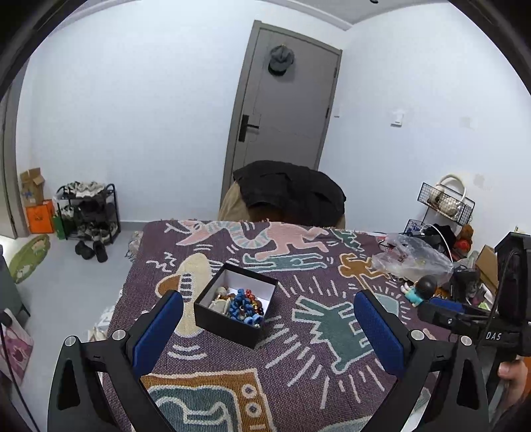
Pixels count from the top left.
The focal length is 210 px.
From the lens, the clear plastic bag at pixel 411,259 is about 471 millimetres away.
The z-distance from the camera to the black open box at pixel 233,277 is 380 millimetres.
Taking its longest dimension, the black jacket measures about 489 millimetres.
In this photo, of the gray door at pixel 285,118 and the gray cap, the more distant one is the gray door.
